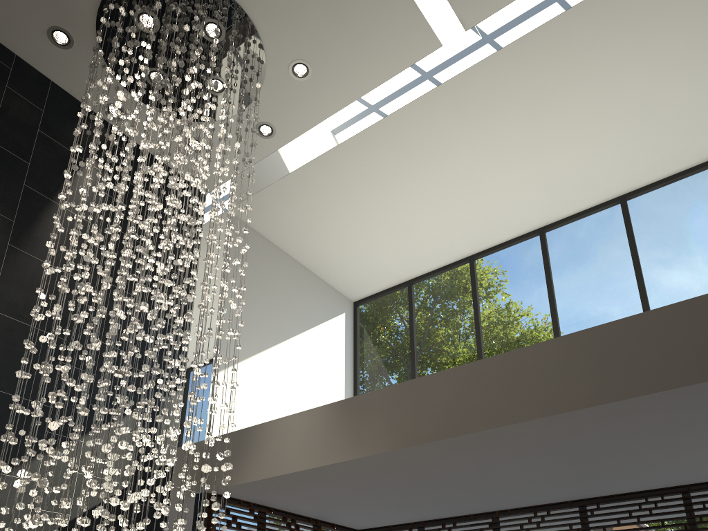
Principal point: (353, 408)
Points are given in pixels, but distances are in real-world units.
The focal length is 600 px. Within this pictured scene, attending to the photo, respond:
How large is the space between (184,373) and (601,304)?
13.8 ft

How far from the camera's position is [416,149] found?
5.69 metres

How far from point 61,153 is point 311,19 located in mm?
2293

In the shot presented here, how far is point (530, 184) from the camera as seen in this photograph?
612 cm

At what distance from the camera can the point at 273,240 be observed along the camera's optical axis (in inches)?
274

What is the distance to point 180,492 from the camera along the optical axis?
3.34m

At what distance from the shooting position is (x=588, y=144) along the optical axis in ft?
18.5

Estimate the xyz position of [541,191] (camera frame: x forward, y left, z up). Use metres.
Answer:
(6.21, -1.96, 2.27)

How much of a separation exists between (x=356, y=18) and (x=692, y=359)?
3497mm

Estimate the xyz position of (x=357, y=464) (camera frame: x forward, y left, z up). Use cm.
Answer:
(448, -3, -42)

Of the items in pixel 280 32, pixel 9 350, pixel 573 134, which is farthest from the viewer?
pixel 573 134

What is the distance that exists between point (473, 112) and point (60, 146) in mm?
3538

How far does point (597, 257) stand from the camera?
6.25 metres

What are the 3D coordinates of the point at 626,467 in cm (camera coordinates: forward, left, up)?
(457, -209, -45)

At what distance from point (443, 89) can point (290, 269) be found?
279cm

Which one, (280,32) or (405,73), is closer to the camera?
(280,32)

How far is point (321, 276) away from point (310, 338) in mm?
960

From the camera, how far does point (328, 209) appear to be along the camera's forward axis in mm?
6462

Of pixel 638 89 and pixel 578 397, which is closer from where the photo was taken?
pixel 578 397

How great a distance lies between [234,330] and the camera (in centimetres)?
370

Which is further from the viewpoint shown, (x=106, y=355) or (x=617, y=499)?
(x=617, y=499)

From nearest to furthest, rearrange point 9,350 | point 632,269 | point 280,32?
1. point 9,350
2. point 280,32
3. point 632,269

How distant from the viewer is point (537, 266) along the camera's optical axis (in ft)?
21.8
